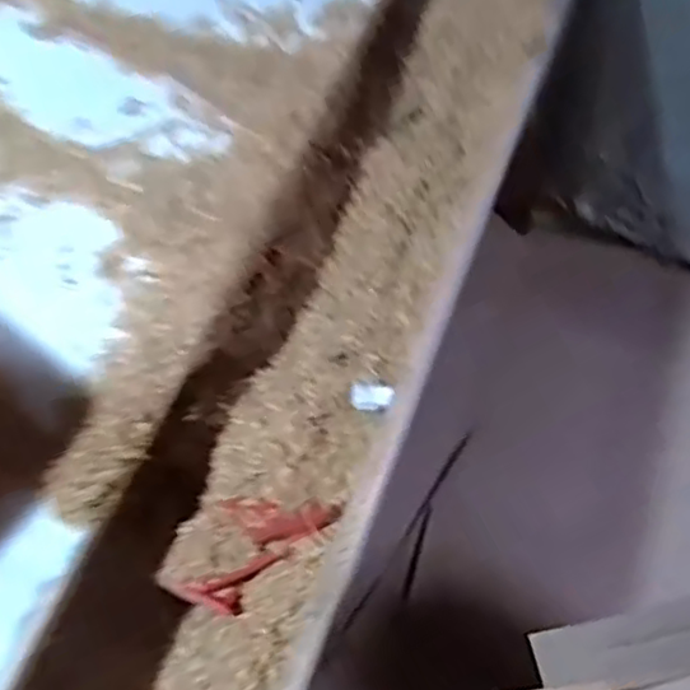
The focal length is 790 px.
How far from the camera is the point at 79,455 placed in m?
0.43

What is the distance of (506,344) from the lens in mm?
1117

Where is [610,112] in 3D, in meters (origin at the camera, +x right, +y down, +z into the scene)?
(0.307, -0.270, 0.916)

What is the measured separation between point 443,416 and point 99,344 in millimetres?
719

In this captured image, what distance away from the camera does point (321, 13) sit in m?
0.59

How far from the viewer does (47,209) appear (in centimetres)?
51.7

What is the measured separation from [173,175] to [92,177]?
56 mm

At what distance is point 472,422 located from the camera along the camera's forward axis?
1126 millimetres

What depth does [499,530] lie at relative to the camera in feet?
3.67

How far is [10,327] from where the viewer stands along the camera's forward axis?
18.71 inches

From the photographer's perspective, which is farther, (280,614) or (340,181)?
(340,181)

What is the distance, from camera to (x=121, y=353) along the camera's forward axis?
0.47 metres

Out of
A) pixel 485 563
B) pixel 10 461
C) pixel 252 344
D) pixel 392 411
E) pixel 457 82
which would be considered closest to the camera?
pixel 10 461

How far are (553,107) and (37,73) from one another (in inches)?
25.20

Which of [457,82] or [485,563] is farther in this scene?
[485,563]

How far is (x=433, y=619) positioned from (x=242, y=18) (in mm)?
839

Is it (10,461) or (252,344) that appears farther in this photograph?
(252,344)

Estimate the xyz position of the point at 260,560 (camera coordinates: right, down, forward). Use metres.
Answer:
(-0.053, 0.134, 0.500)

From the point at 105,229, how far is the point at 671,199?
72.9cm

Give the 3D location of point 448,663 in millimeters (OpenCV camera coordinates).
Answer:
(139, 429, 1104)

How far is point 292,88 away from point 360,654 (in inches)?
27.70

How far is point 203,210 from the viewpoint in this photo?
0.52 meters

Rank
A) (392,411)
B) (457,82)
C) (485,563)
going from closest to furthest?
(392,411) → (457,82) → (485,563)
